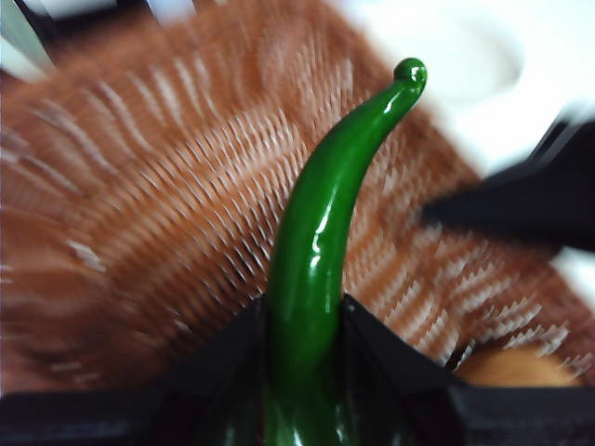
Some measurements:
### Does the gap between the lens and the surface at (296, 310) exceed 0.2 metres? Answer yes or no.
No.

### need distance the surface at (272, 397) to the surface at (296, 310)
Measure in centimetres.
Roughly 2.3 centimetres.

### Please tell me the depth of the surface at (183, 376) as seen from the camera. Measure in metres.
Roughly 0.083 metres.

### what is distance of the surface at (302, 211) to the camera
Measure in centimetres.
Roughly 12.3 centimetres.

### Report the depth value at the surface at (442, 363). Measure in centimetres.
Roughly 24.9 centimetres.

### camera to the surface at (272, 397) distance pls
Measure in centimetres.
Roughly 11.1 centimetres.

